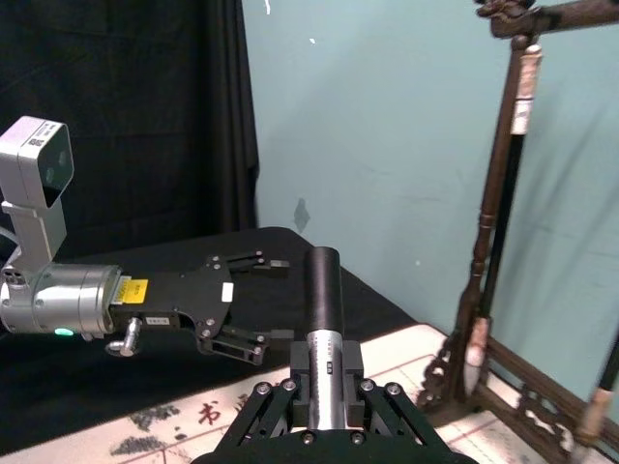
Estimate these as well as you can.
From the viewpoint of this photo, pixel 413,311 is 20.8 in away.
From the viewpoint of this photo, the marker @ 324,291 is 6.7 in away.
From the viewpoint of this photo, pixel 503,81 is 14.3 in away.
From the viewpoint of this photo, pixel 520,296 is 15.0 in away.
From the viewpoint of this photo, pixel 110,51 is 29.2 in away.
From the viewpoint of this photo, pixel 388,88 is 19.8 in away.
